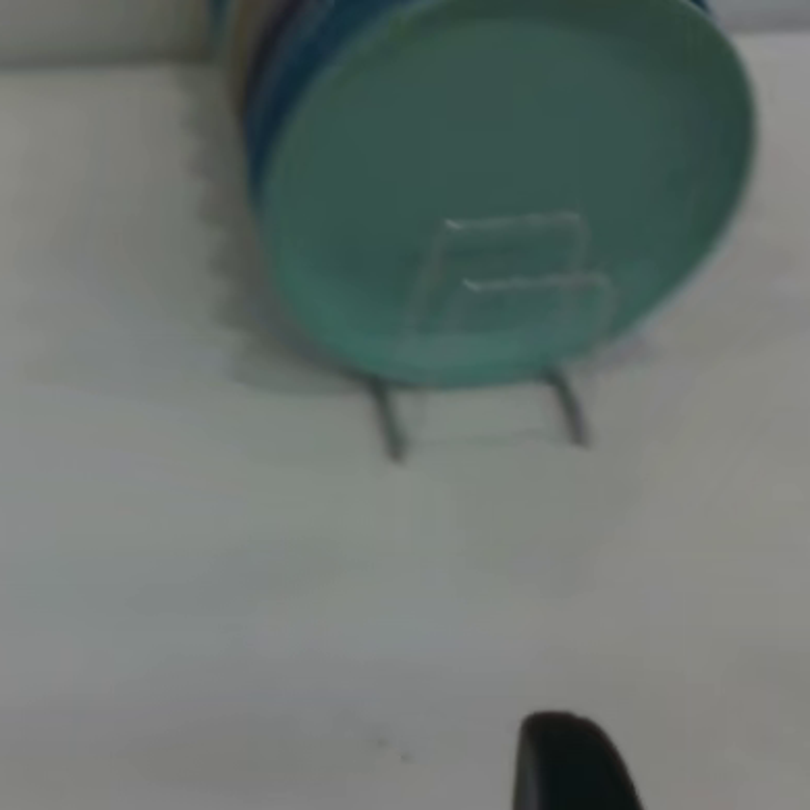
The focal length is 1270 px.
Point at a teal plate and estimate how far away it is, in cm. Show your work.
Pixel: (497, 165)
Edge pixels: (258, 193), (742, 193)
Size in the image = 742 - 258 = 484 px
Actual size ≈ 19.0 cm
Distance from the camera = focal length · actual size / size in the image = 1270 · 19.0 / 484 = 49.9 cm
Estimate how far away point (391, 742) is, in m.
0.467
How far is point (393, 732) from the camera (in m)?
0.469
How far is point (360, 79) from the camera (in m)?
0.453
